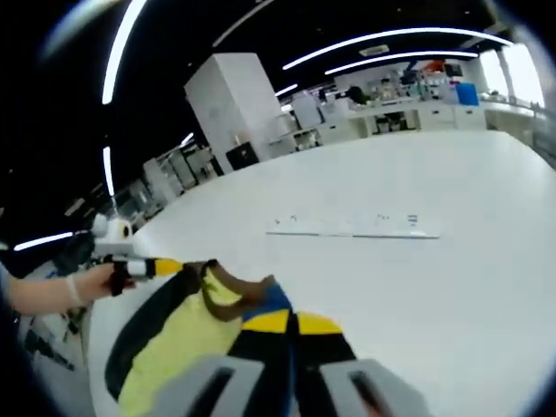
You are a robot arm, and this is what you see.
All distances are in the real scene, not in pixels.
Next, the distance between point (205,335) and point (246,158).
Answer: around 259.9cm
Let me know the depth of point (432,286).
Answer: around 11.8cm
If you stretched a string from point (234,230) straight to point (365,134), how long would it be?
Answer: around 251.7cm
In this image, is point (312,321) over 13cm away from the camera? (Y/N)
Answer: N
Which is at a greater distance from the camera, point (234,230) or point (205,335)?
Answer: point (234,230)
